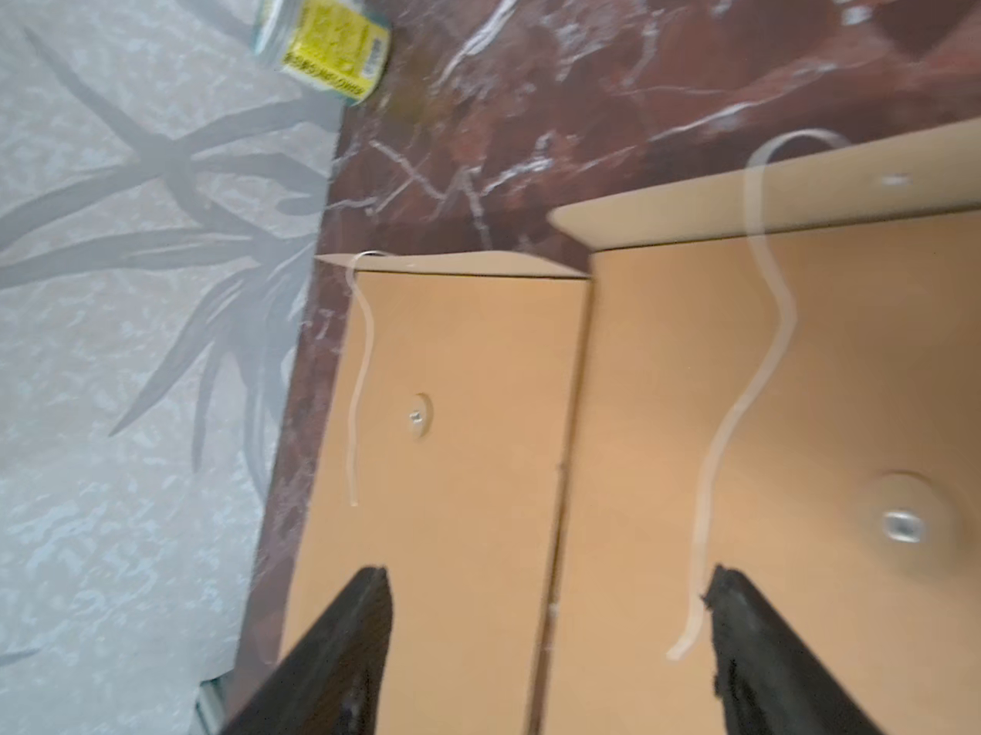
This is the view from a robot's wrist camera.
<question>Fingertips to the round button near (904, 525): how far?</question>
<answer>0.105 m</answer>
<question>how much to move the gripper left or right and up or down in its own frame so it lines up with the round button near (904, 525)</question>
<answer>right by 0.095 m; down by 0.026 m</answer>
